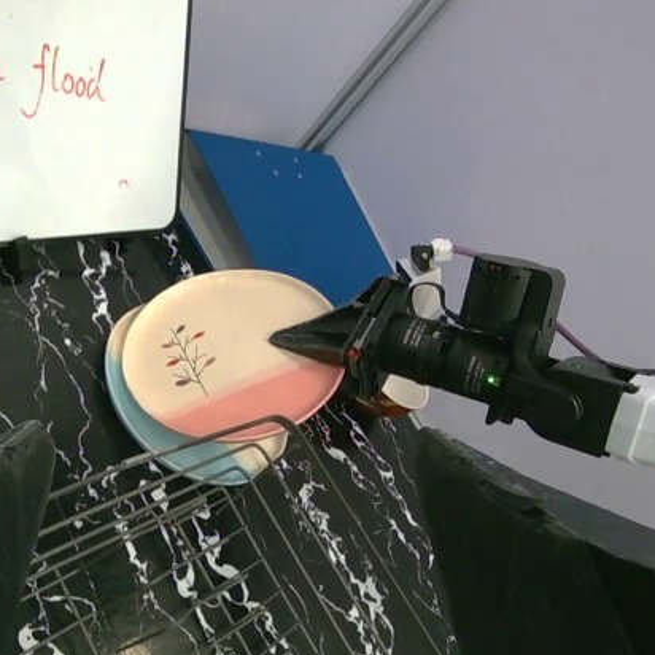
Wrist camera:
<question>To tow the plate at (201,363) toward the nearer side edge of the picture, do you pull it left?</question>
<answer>Yes.</answer>
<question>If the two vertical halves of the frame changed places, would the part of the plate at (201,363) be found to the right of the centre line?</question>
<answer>Yes.</answer>
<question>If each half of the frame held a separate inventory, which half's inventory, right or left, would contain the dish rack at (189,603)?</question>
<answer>Left.</answer>
